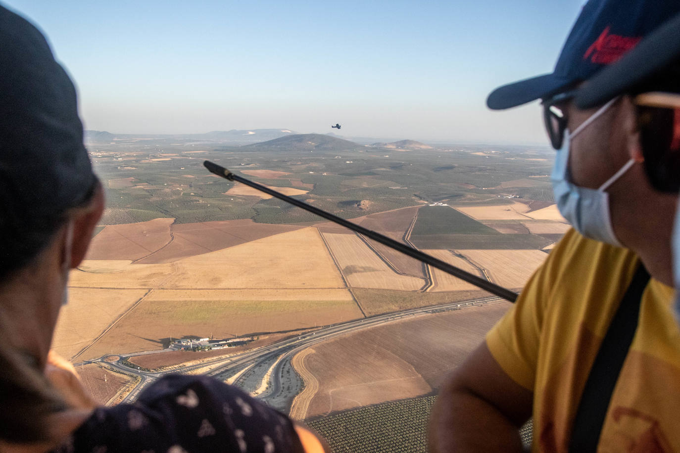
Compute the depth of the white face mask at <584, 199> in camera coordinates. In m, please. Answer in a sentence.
From the lens, the white face mask at <584, 199> is about 0.614 meters away.
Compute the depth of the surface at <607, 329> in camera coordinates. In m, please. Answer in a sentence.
From the lens, the surface at <607, 329> is about 0.605 meters away.
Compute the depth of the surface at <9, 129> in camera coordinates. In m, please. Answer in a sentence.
From the lens, the surface at <9, 129> is about 0.482 meters away.
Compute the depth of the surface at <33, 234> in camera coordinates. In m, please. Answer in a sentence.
From the lens, the surface at <33, 234> is about 0.492 meters away.
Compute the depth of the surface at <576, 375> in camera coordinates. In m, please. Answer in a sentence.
From the lens, the surface at <576, 375> is about 0.600 meters away.
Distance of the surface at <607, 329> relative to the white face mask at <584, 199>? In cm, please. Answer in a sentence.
The Euclidean distance from the white face mask at <584, 199> to the surface at <607, 329> measures 17.0 centimeters.
